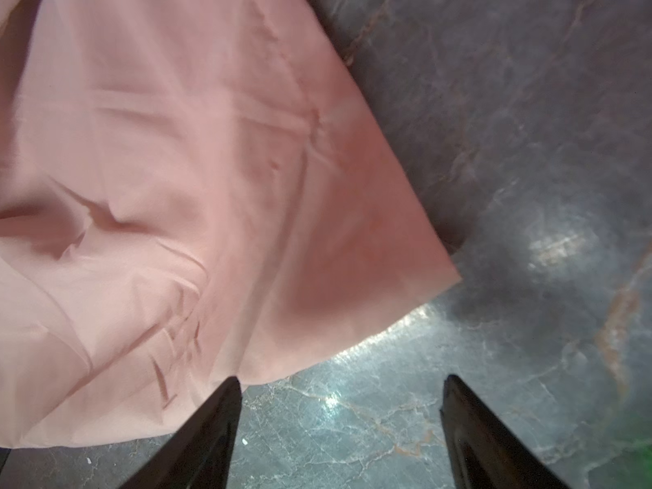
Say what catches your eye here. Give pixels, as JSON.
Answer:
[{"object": "hem", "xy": [439, 271]}]

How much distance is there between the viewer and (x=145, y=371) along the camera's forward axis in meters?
0.171

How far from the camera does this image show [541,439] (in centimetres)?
11.7

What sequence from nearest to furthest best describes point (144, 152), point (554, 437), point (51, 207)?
point (554, 437) < point (144, 152) < point (51, 207)

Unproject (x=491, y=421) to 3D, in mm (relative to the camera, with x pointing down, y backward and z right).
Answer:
(43, -71, 43)

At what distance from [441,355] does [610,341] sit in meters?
0.061

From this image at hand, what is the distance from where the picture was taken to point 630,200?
85 millimetres

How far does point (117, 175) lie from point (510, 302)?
0.657 feet

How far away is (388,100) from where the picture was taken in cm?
10.5

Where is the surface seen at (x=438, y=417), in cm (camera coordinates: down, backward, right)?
(7.9, -13.4, 5.5)

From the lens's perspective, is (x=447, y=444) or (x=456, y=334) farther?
(x=456, y=334)

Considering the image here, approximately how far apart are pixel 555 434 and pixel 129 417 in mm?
227

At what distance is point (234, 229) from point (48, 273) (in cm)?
13.7

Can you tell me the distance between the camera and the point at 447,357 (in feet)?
0.407

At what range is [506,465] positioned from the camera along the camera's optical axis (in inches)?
2.36

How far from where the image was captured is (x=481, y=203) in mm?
102

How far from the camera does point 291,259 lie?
4.41 inches

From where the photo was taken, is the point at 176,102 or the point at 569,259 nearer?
the point at 569,259
